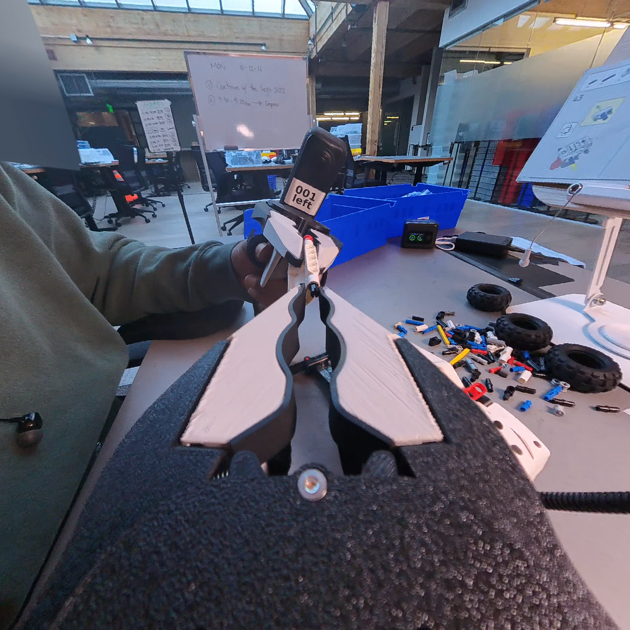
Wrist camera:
Say the depth of the point at (516, 34).
A: 11.61 metres B: 6.60 metres C: 2.14 metres D: 3.76 metres

D: 3.76 metres

what depth is the point at (383, 176) at
A: 0.83 metres B: 1.36 metres C: 3.63 metres D: 2.22 metres

C: 3.63 metres

Identify the one closer to the camera: the point at (57, 460) or the point at (397, 618).
A: the point at (397, 618) B: the point at (57, 460)

A: the point at (397, 618)

Estimate the extra distance from the camera to the point at (546, 73) compared with the point at (359, 278).
A: 11.97 metres B: 5.89 metres C: 24.33 metres D: 2.89 metres

D: 2.89 metres

please estimate depth for the point at (78, 18)
A: 8.24 metres B: 2.92 metres C: 1.74 metres D: 4.90 metres

D: 4.90 metres

What's the distance between the point at (546, 73) and the point at (57, 460)?
A: 1.57 metres B: 5.53 metres C: 10.39 metres D: 2.95 metres

B: 5.53 metres

